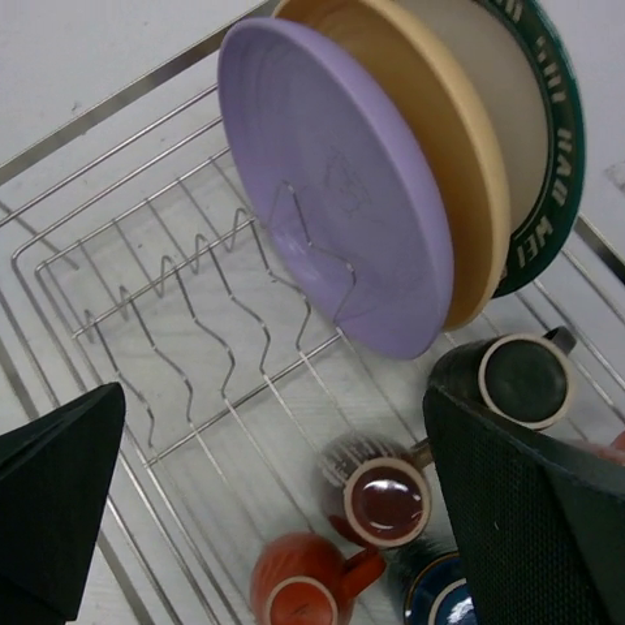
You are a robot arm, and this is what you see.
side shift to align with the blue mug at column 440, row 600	Right: 8 centimeters.
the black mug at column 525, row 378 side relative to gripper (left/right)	Right.
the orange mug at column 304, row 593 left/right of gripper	Right.
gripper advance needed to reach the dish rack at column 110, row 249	22 centimeters.
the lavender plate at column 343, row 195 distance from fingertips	15 centimeters.
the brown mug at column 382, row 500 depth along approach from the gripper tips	1 centimeter.
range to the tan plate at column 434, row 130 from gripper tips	13 centimeters.
